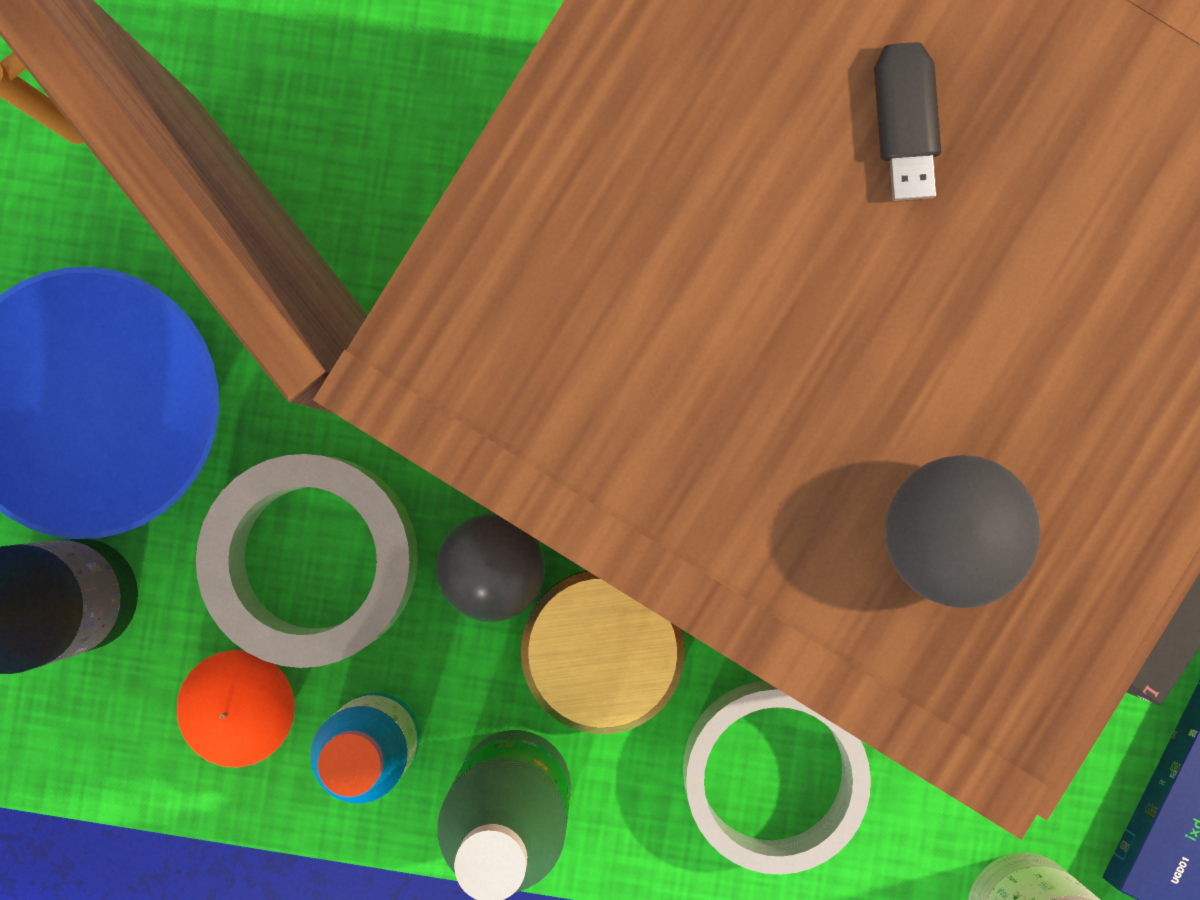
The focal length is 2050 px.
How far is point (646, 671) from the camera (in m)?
1.062
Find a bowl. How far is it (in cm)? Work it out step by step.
Location: (99, 402)
Edge pixels: (109, 269), (109, 535)
Size in pixels = 535 - 269 = 266 px
True size ≈ 13.7 cm
Distance = focal length × true size / size in pixels = 2050 × 13.7 / 266 = 105.6 cm
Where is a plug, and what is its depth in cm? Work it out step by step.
Location: (908, 118)
Edge pixels: (902, 43), (914, 199)
Size in pixels = √((914 - 902)² + (199 - 43)²) = 156 px
True size ≈ 4.5 cm
Distance = focal length × true size / size in pixels = 2050 × 4.5 / 156 = 59.1 cm
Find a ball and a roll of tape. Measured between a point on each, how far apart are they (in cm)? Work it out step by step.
Ball: pixel (962, 531), depth ≈ 55.5 cm
Roll of tape: pixel (791, 848), depth ≈ 106.5 cm
Difference in the image plane ≈ 18.5 cm
Depth difference = 106.5 - 55.5 = 51.0 cm
Distance = √(difference in the image plane² + depth difference²) = √(18.5² + 51.0²) = 54.3 cm
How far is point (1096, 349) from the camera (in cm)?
59.8
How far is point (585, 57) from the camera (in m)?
0.600
